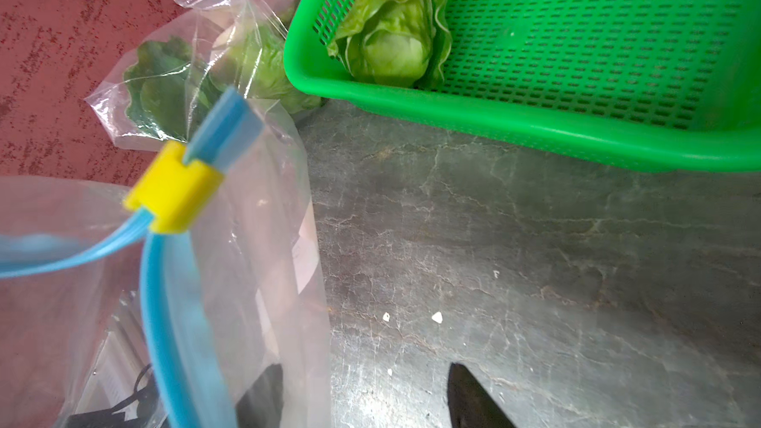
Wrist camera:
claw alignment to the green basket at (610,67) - Right 19 centimeters, up 9 centimeters.
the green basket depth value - 22 centimeters.
